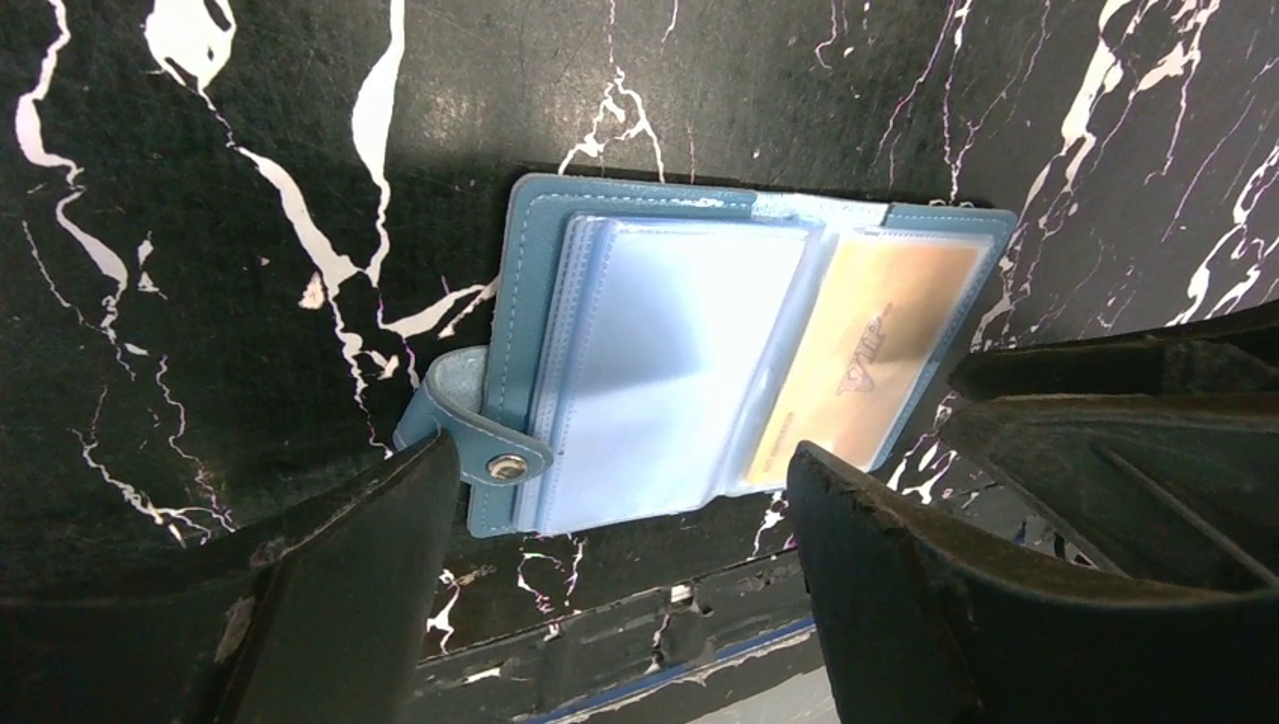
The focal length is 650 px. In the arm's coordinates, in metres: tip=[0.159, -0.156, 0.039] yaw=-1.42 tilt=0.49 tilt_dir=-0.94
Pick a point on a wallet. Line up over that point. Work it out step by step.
Wallet: pixel (726, 320)
Where the gripper would land: (589, 402)
Error right in the picture ≈ 0.038 m
Error up in the picture ≈ 0.015 m
Picture right, in the arm's axes = (cos(yaw), sin(yaw)) = (cos(-1.42), sin(-1.42)) = (0.150, -0.989)
Picture up, in the arm's axes = (-sin(yaw), cos(yaw)) = (0.989, 0.150)
Move = error right × picture right + error up × picture up = 0.038 × (0.150, -0.989) + 0.015 × (0.989, 0.150) = (0.021, -0.035) m
New position = tip + move = (0.159, -0.156) + (0.021, -0.035) = (0.180, -0.191) m
Distance to move = √(0.021² + (-0.035)²) = 0.041 m
Lined up before moving (within 0.02 m)? 0.041 ≥ 0.02, so no
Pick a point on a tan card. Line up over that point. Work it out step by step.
Tan card: pixel (899, 278)
Where the gripper would land: (589, 402)
Error right in the picture ≈ 0.095 m
Error up in the picture ≈ 0.013 m
Picture right, in the arm's axes = (cos(yaw), sin(yaw)) = (cos(-1.42), sin(-1.42)) = (0.150, -0.989)
Picture up, in the arm's axes = (-sin(yaw), cos(yaw)) = (0.989, 0.150)
Move = error right × picture right + error up × picture up = 0.095 × (0.150, -0.989) + 0.013 × (0.989, 0.150) = (0.027, -0.092) m
New position = tip + move = (0.159, -0.156) + (0.027, -0.092) = (0.186, -0.248) m
Distance to move = √(0.027² + (-0.092)²) = 0.096 m
Lined up before moving (within 0.02 m)? 0.096 ≥ 0.02, so no
